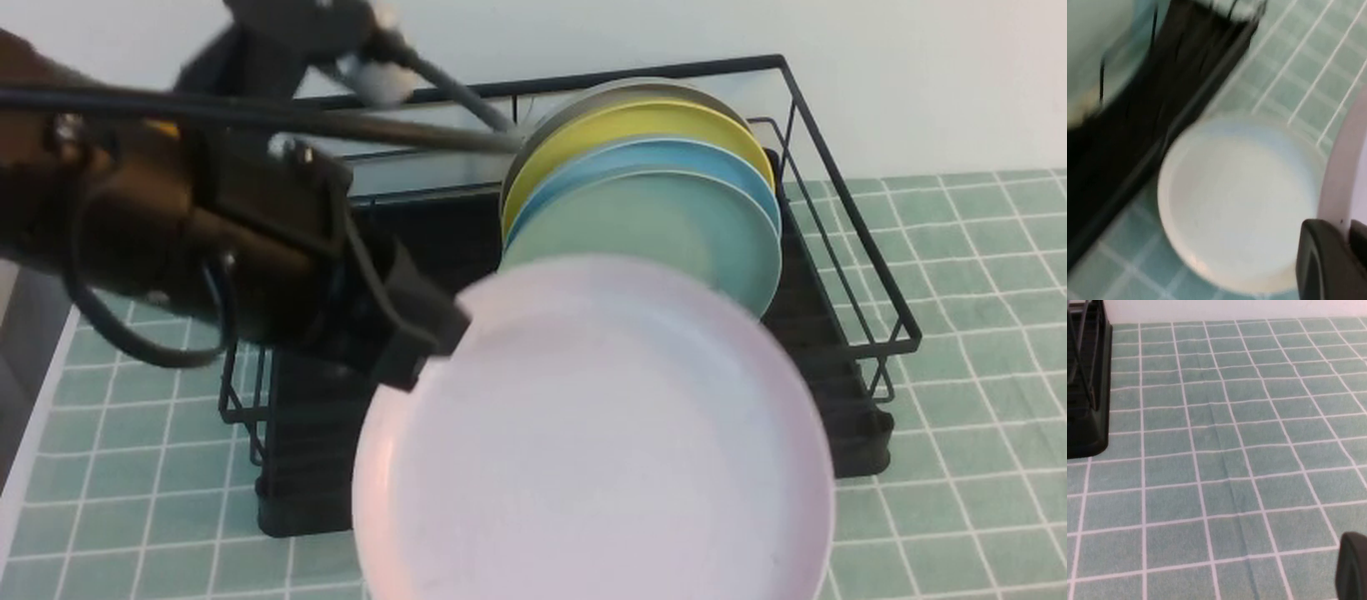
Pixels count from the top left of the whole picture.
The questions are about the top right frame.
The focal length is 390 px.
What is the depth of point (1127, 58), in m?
0.402
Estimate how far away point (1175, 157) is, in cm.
39.8
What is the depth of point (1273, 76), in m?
0.493
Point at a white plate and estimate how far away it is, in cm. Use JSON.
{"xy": [1234, 197], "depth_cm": 40.9}
